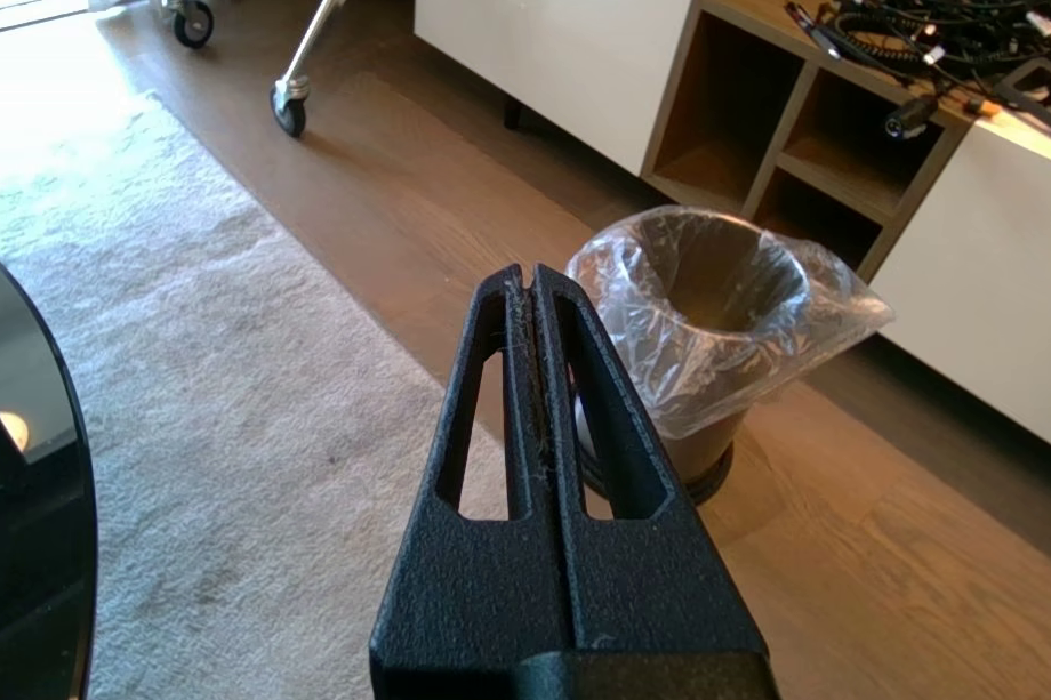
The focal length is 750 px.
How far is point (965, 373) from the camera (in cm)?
92.9
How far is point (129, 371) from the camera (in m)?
1.003
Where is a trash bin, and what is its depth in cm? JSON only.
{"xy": [729, 300], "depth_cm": 84.5}
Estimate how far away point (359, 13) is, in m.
1.790
